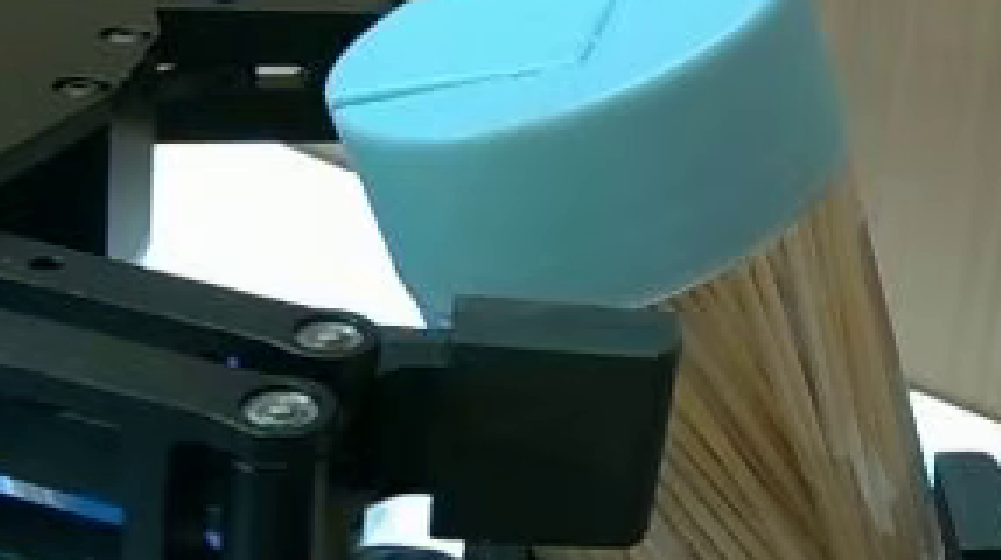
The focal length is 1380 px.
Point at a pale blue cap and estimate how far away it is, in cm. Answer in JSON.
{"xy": [593, 120], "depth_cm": 11.1}
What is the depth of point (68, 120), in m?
0.121
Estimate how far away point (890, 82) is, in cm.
52.2
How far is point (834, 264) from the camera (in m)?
0.128
